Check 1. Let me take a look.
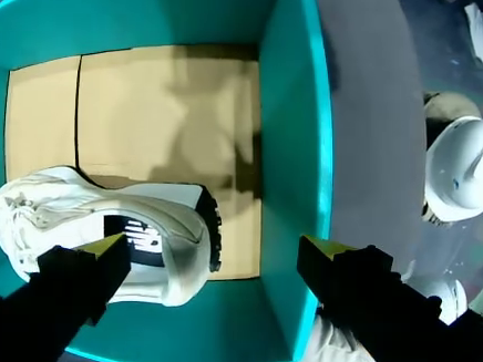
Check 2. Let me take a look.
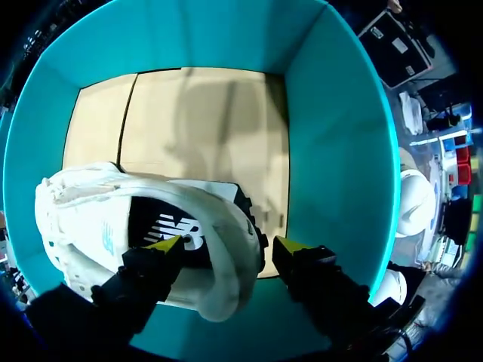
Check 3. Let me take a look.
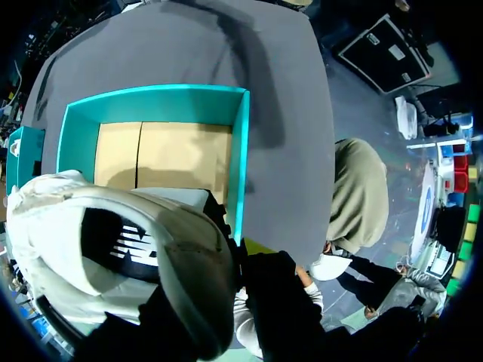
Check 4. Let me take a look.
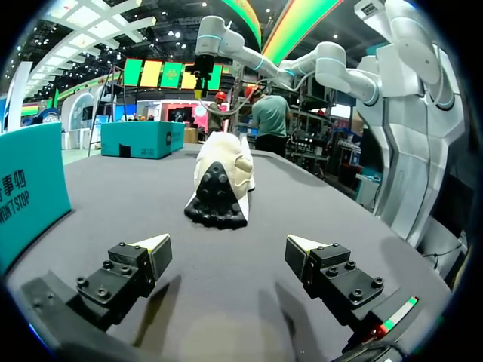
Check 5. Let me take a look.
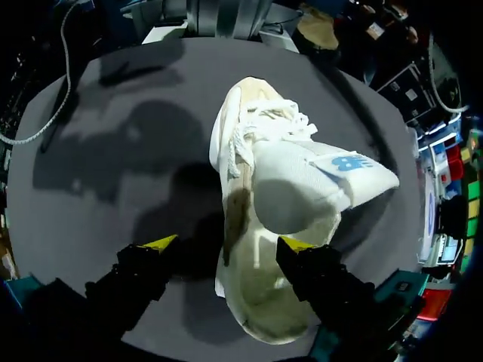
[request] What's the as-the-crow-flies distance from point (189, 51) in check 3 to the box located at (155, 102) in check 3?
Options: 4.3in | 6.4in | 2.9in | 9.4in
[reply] 9.4in
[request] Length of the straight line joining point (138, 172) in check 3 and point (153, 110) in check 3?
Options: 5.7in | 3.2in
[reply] 5.7in
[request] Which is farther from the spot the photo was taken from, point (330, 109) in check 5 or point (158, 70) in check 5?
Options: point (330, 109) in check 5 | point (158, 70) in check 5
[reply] point (330, 109) in check 5
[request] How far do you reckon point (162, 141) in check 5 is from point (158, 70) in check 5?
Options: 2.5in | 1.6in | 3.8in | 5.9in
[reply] 5.9in
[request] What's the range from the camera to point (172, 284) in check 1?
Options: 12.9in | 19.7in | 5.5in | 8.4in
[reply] 5.5in
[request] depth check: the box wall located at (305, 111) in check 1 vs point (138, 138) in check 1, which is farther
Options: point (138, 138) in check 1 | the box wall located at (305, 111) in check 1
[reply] point (138, 138) in check 1
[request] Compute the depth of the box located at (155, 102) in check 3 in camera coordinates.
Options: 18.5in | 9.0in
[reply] 9.0in
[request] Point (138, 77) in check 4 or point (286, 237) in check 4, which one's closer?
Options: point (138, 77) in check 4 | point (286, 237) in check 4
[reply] point (286, 237) in check 4
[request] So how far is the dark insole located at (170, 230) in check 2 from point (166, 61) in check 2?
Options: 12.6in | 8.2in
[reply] 8.2in
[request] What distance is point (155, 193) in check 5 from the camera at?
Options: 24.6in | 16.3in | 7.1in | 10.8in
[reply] 7.1in
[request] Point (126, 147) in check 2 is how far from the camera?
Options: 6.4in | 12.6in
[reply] 6.4in
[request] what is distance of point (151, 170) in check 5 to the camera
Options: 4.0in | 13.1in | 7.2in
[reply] 7.2in
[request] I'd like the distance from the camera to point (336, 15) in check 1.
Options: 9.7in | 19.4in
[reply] 9.7in
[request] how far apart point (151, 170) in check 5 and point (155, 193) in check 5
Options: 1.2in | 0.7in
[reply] 1.2in
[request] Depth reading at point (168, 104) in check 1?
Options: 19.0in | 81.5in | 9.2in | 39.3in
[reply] 9.2in
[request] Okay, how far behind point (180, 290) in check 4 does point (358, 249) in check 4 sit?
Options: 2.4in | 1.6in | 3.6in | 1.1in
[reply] 2.4in
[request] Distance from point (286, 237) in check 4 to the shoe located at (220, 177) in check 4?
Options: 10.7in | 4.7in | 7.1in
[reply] 4.7in
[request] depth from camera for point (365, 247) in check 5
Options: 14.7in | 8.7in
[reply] 8.7in
